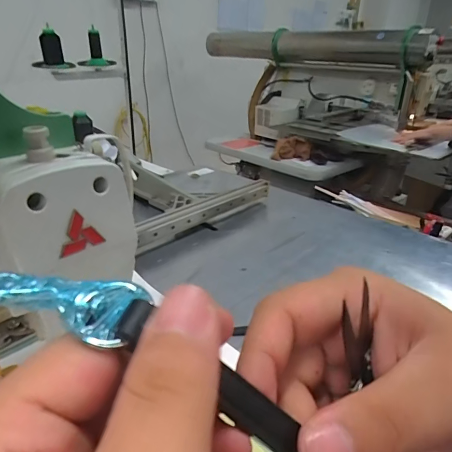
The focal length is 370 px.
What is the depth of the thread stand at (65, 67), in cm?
105.1
